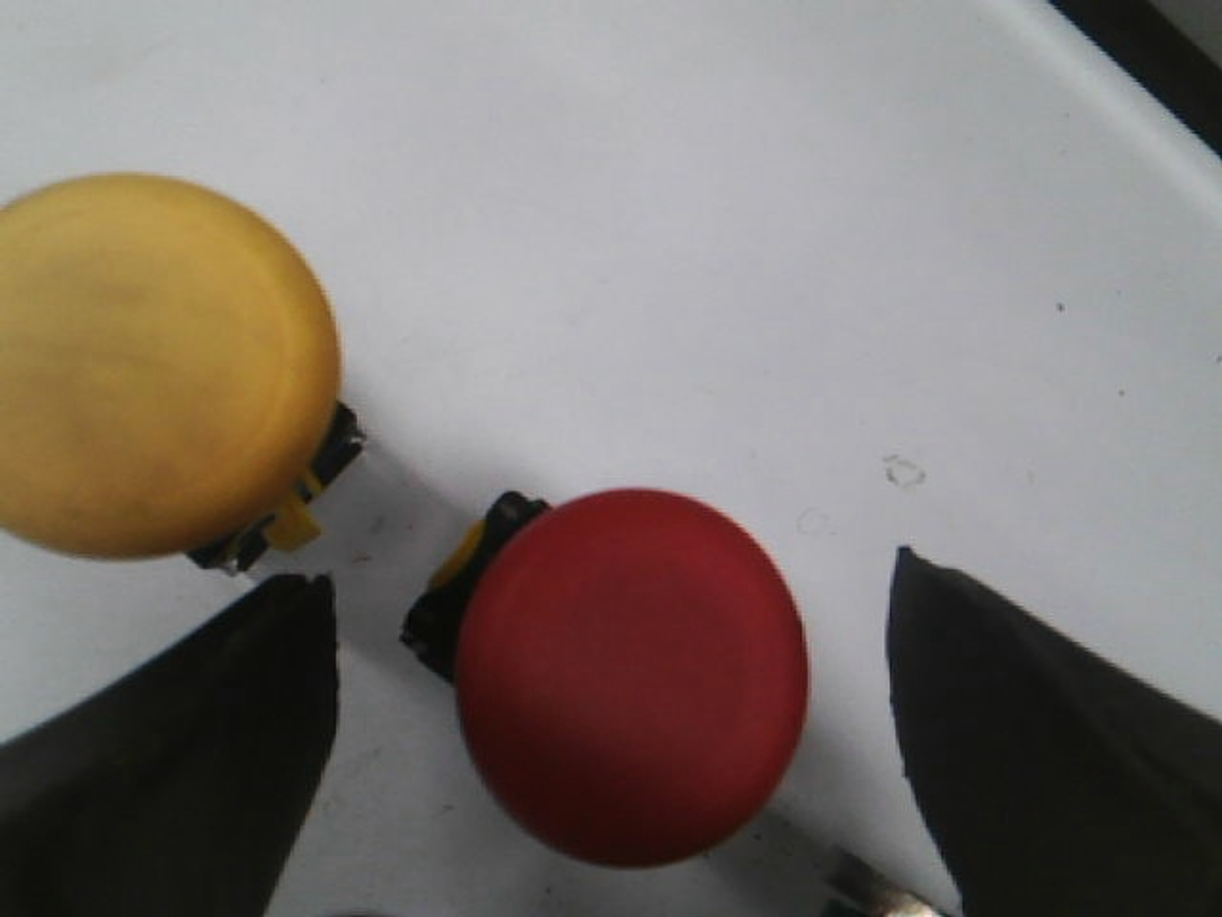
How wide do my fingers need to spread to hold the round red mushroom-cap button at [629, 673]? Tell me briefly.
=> Around 0.038 m, I'd say.
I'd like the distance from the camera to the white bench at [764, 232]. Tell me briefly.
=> Around 0.195 m.
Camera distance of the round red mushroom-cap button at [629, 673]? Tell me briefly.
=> Roughly 0.097 m.
